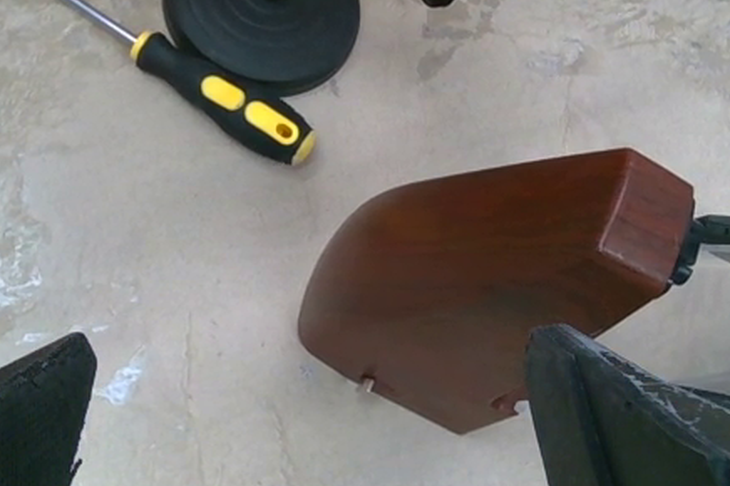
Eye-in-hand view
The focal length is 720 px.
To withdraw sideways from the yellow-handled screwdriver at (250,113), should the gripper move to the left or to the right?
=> Right.
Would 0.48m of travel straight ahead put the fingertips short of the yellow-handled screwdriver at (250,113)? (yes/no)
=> No.
